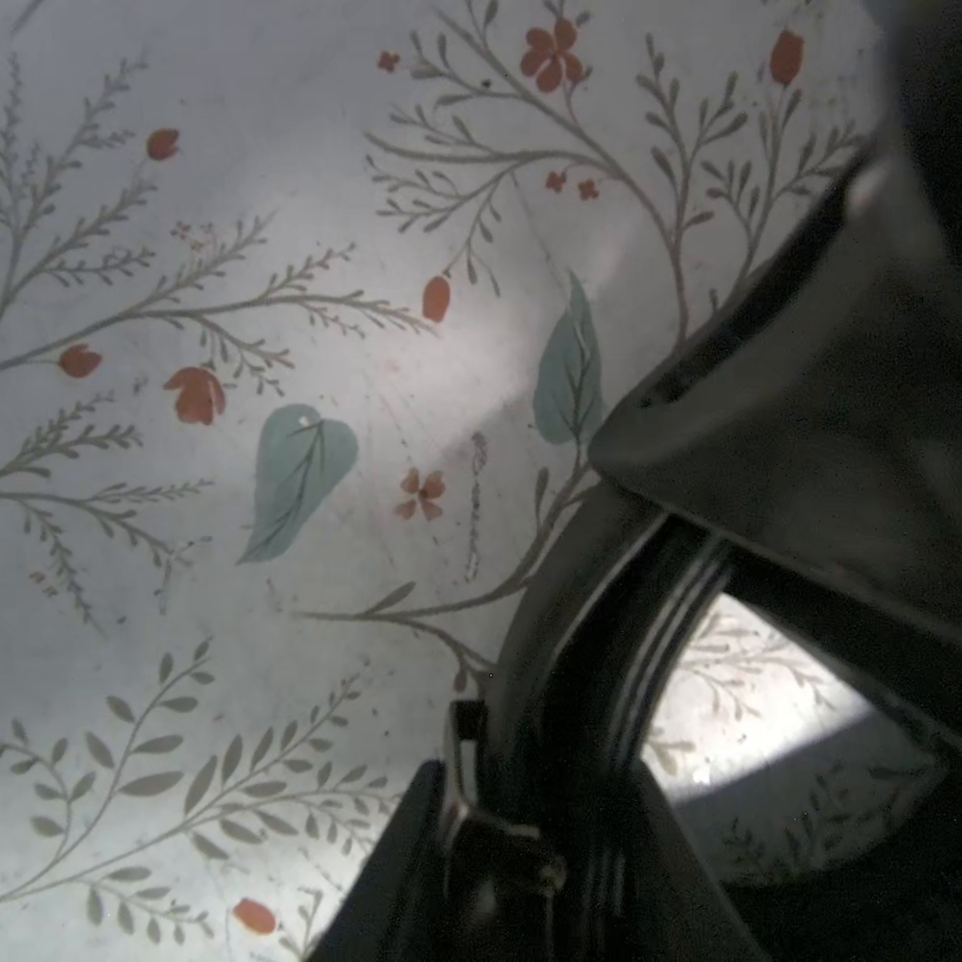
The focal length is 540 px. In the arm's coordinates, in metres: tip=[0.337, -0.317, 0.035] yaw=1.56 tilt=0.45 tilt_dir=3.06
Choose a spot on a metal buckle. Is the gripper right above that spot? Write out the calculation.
Metal buckle: at (483, 832)
Going straight down, the gripper lands at: (529, 787)
Gap right in the picture ≈ -0.007 m
Gap up in the picture ≈ 0.002 m
Picture right, in the arm's axes = (cos(yaw), sin(yaw)) = (cos(1.56), sin(1.56)) = (0.011, 1.000)
Picture up, in the arm's axes = (-sin(yaw), cos(yaw)) = (-1.000, 0.011)
Move = gap right × picture right + gap up × picture up = -0.007 × (0.011, 1.000) + 0.002 × (-1.000, 0.011) = (-0.002, -0.007) m
Target = tip + move = (0.337, -0.317) + (-0.002, -0.007) = (0.335, -0.324) m
Distance to move = √((-0.002)² + (-0.007)²) = 0.007 m
Lined up (within 0.02 m)? 0.007 < 0.02, so yes
